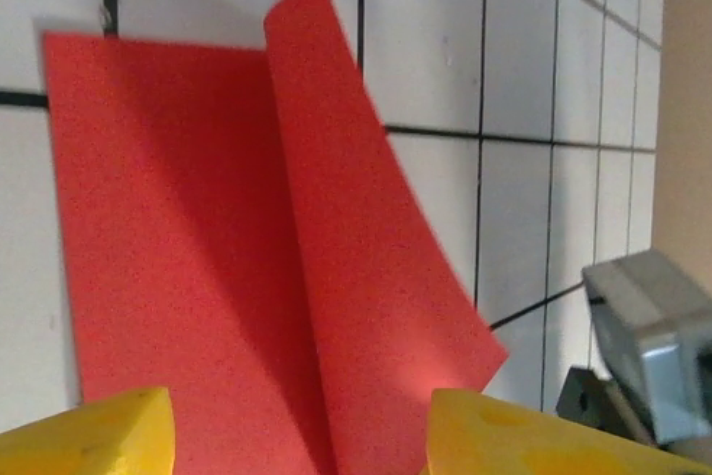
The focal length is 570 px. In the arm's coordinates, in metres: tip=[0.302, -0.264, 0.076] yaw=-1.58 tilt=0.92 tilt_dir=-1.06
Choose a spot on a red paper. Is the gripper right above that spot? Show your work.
Red paper: at (258, 271)
Going straight down, the gripper lands at: (92, 339)
Offset right in the image ≈ 0.054 m
Offset up in the image ≈ 0.009 m
Image right, in the arm's axes = (cos(yaw), sin(yaw)) = (cos(-1.58), sin(-1.58)) = (-0.009, -1.000)
Image up, in the arm's axes = (-sin(yaw), cos(yaw)) = (1.000, -0.009)
Move = offset right × image right + offset up × image up = 0.054 × (-0.009, -1.000) + 0.009 × (1.000, -0.009) = (0.009, -0.054) m
New position = tip + move = (0.302, -0.264) + (0.009, -0.054) = (0.311, -0.318) m
Distance to move = √(0.009² + (-0.054)²) = 0.055 m
Lined up (within 0.02 m)? 0.055 ≥ 0.02, so no
